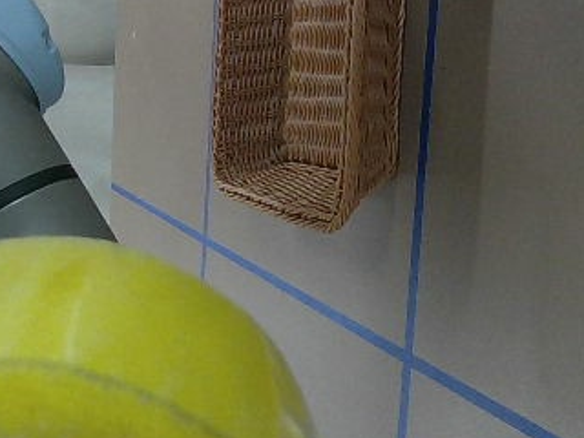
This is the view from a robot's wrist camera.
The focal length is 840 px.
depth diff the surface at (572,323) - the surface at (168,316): 387 millimeters
